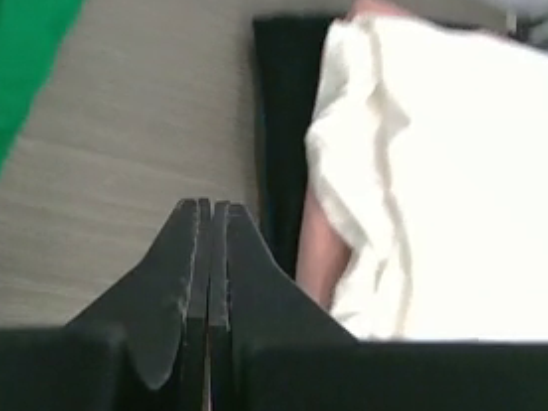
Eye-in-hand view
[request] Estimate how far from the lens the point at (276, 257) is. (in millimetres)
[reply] 422 mm
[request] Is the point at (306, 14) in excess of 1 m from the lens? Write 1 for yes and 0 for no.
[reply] 0
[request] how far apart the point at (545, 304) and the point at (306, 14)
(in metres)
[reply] 0.218 m
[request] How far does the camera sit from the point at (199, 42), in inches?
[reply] 17.2 in
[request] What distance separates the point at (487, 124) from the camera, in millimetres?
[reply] 428 mm
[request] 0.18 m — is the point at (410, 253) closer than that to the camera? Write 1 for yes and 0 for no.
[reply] 0
